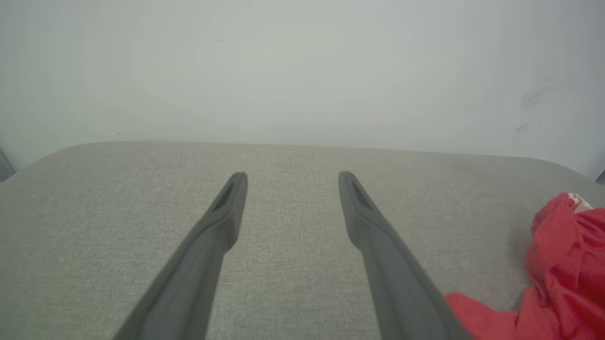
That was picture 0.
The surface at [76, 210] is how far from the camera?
Around 25.2 centimetres
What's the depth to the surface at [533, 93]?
Around 60.5 centimetres
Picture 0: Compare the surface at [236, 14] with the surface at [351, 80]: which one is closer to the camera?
The surface at [236, 14]
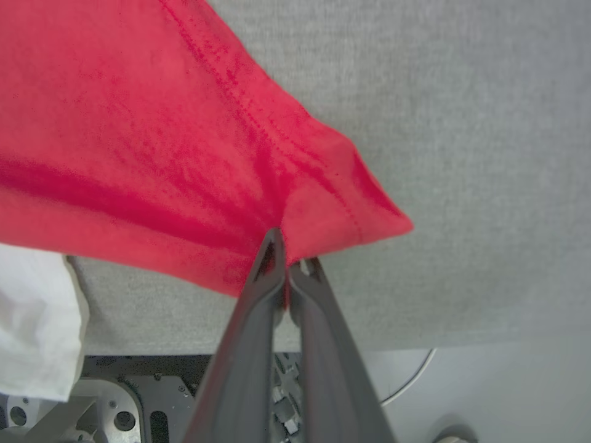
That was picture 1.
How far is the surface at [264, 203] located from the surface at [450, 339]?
Around 12.3 centimetres
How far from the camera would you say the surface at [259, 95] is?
Around 11.9 centimetres
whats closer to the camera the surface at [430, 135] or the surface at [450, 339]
The surface at [430, 135]
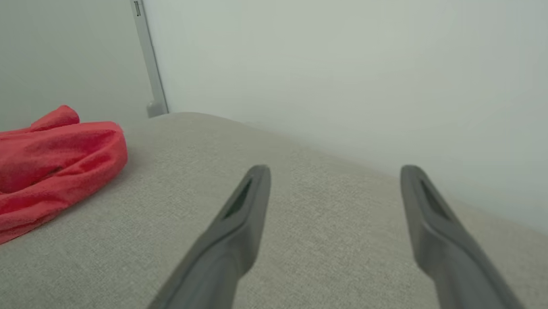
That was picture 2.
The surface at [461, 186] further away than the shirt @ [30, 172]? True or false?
True
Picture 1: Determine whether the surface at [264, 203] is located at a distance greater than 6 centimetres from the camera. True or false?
True
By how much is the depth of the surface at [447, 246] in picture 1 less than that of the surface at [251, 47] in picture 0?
34.7 centimetres
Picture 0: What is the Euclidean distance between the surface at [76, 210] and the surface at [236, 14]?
Around 43.0 centimetres
